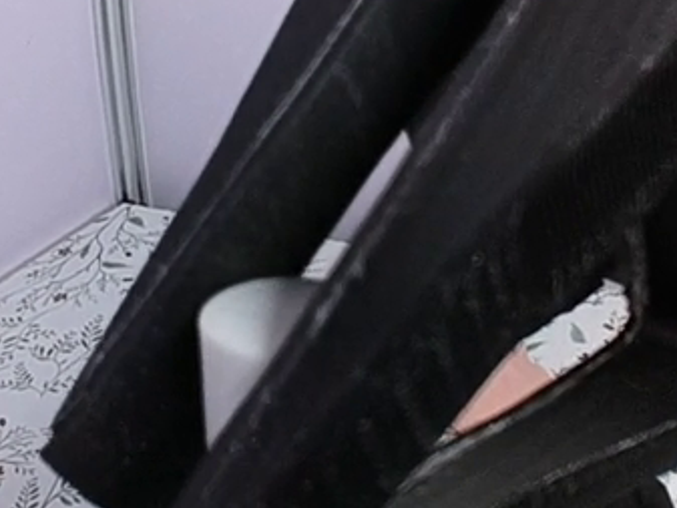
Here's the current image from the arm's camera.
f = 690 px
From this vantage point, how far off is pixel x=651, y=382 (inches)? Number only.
2.6
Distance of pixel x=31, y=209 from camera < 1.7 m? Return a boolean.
True
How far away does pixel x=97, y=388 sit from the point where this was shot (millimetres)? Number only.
58
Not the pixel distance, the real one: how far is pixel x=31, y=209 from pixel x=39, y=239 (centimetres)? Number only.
3.4
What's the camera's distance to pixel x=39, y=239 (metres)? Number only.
0.687
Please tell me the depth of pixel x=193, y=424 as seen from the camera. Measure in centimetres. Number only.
6.3
